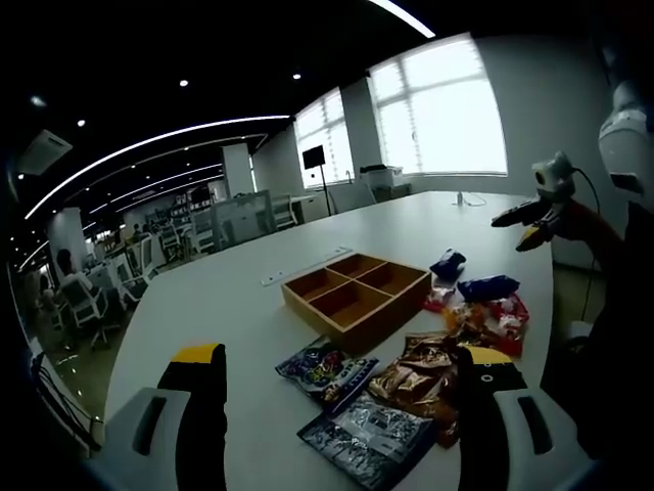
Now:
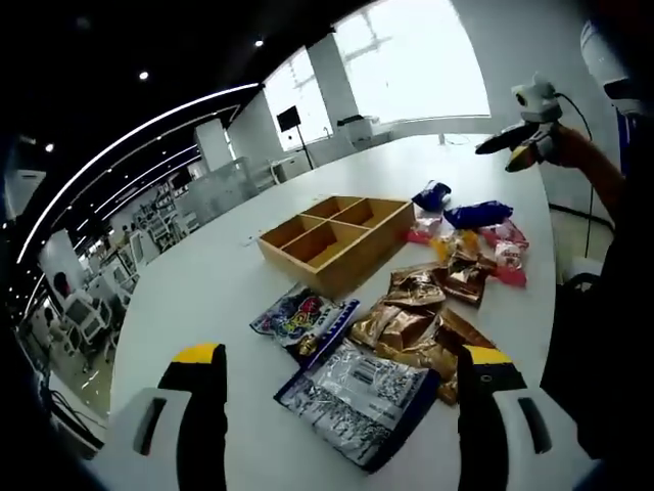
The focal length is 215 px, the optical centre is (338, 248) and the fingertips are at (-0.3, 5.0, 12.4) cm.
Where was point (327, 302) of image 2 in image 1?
[349, 357]
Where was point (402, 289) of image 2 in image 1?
[415, 353]
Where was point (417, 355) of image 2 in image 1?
[424, 408]
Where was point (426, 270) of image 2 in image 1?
[437, 338]
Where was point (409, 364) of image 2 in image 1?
[417, 415]
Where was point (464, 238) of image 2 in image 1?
[473, 311]
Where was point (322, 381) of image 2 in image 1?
[342, 423]
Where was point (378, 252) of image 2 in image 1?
[397, 316]
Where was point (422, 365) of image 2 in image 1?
[428, 416]
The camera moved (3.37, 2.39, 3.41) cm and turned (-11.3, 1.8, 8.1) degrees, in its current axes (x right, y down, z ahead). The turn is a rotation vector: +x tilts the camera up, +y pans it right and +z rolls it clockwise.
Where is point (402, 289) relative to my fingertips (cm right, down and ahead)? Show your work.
Same point in image 1: (415, 353)
Lens distortion: too large to triangulate
Depth ≈ 22.2 cm
Right of the camera ≈ 6.9 cm
Down from the camera ≈ 4.5 cm
Offset = (right, down, depth) - fingertips = (6.9, 4.5, 22.2) - (-0.3, 5.0, 12.4) = (7.2, -0.5, 9.8) cm
Is that point where the fingertips would close? no
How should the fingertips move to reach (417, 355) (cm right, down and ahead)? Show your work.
Same point in image 1: (424, 408)
Lens distortion: too large to triangulate
Depth ≈ 15.1 cm
Right of the camera ≈ 6.4 cm
Down from the camera ≈ 8.7 cm
Offset = (right, down, depth) - fingertips = (6.4, 8.7, 15.1) - (-0.3, 5.0, 12.4) = (6.7, 3.7, 2.7) cm
Is that point where the fingertips would close? no
